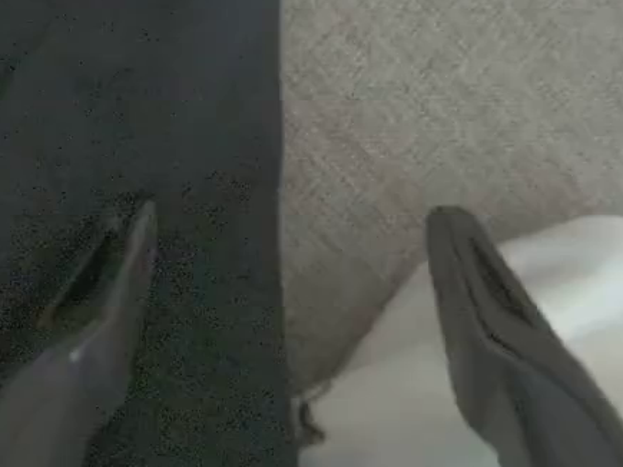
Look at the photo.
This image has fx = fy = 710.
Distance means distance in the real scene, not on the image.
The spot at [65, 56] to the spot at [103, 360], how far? approximately 1.6 in
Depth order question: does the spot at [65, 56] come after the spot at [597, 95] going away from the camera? no
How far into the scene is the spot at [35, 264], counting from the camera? approximately 3.7 in
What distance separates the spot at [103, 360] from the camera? approximately 3.2 in
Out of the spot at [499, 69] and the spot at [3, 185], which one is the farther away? the spot at [499, 69]
